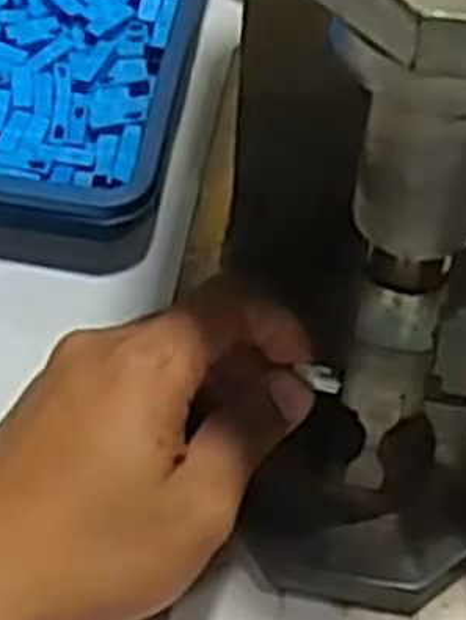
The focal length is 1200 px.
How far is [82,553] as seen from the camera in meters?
0.33

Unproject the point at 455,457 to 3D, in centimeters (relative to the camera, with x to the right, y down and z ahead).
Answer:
(7.6, 5.1, 42.0)

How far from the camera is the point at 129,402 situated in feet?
1.12

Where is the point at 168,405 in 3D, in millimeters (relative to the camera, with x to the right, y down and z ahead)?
(-19, 28, 345)

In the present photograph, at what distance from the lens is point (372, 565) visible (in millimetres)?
396

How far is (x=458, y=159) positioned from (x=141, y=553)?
5.43 inches

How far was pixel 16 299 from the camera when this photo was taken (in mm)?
474

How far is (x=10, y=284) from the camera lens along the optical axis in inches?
18.85

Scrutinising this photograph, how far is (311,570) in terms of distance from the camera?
1.286 feet

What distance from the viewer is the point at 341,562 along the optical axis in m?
0.39

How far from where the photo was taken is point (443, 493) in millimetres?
415

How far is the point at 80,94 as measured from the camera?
52.5 cm

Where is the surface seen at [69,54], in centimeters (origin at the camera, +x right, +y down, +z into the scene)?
(-7.3, -11.4, 53.8)

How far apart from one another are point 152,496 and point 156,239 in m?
0.19
